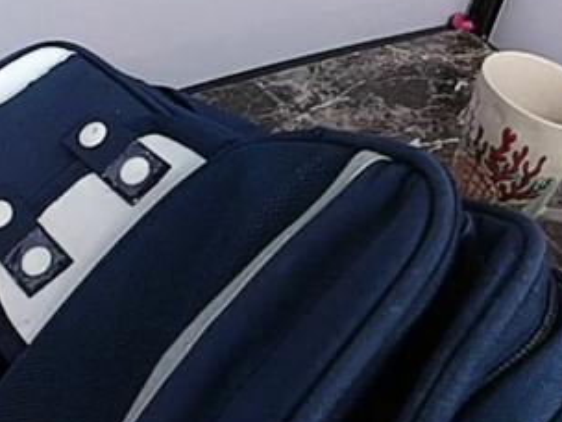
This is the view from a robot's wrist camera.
which is nearer, the spot at pixel [464, 173] or the spot at pixel [533, 119]
The spot at pixel [533, 119] is closest.
which is nearer, the spot at pixel [477, 317] or the spot at pixel [54, 206]
The spot at pixel [477, 317] is closest.
which is nearer, the spot at pixel [71, 167] or the spot at pixel [289, 106]
The spot at pixel [71, 167] is closest.
is the camera less than 17 cm away from the spot at pixel [492, 359]
Return a boolean.
True
dist the spot at pixel [71, 167] to the spot at pixel [54, 206]?
Approximately 2.4 cm.
